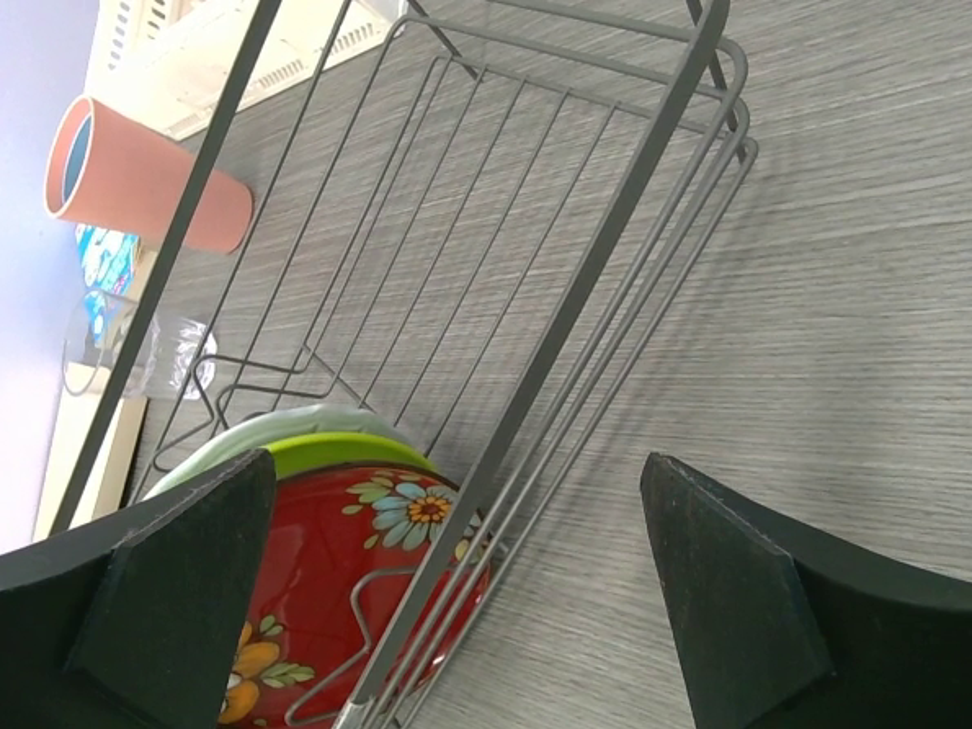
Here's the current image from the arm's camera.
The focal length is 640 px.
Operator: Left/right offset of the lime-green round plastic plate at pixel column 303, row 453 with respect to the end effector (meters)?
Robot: 0.060 m to the left
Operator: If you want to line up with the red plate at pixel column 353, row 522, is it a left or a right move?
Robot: Left
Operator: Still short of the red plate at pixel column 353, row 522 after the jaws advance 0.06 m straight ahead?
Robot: No
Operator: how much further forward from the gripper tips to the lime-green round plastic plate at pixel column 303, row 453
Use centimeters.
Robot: 5.7 cm
